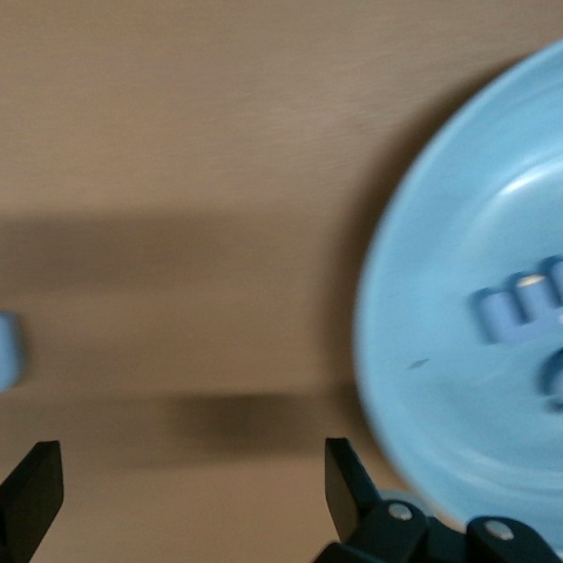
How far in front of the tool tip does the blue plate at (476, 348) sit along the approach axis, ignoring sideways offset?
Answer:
0.8 inches
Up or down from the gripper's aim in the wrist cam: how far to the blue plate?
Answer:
up: 1.2 inches
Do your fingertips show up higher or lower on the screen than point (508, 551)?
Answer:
higher
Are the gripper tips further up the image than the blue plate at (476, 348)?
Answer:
no
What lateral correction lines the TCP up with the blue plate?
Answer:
right: 4.4 inches
